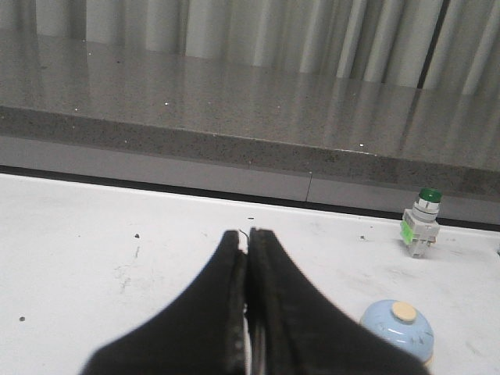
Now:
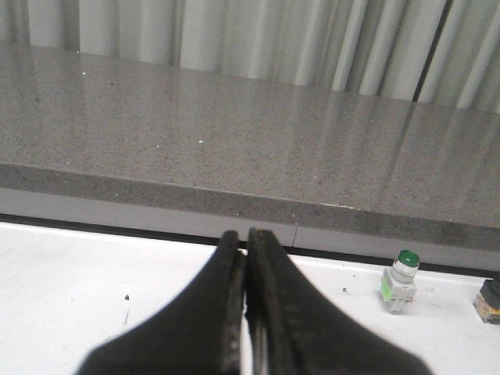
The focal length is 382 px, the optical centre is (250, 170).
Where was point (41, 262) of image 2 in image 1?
[47, 206]
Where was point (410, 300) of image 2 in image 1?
[433, 241]
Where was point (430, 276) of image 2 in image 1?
[451, 230]
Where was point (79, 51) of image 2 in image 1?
[85, 40]
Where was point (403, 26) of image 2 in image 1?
[406, 14]
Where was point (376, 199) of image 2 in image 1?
[391, 148]
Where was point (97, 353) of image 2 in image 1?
on the gripper
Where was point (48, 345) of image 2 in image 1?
[53, 272]
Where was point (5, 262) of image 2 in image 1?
[9, 204]
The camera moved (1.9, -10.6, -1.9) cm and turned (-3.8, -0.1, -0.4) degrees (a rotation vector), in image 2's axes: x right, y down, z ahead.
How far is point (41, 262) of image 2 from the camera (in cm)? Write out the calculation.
In image 1: (47, 206)
Lens distortion: small
Corrected for the turn = (47, 206) rotated by (3.8, 0.1, 0.4) degrees = (48, 179)
Disparity in y = 179 - 262 = -83 px
Pixels from centre = 179 - 170 = 9 px
Depth = (focal length * move down - pixels from centre * move ahead) / disparity = (382 * (-10.6) - 9 * (-1.9)) / (-83) = (-4049.2 - (-17.1)) / (-83) = -4032.1 / (-83) = 48.6 cm
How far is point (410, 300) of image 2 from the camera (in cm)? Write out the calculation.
In image 1: (433, 241)
Lens distortion: small
Corrected for the turn = (433, 241) rotated by (3.8, 0.1, 0.4) degrees = (432, 216)
Disparity in y = 216 - 300 = -84 px
Pixels from centre = 216 - 170 = 46 px
Depth = (focal length * move down - pixels from centre * move ahead) / disparity = (382 * (-10.6) - 46 * (-1.9)) / (-84) = (-4049.2 - (-87.4)) / (-84) = -3961.8 / (-84) = 47.2 cm
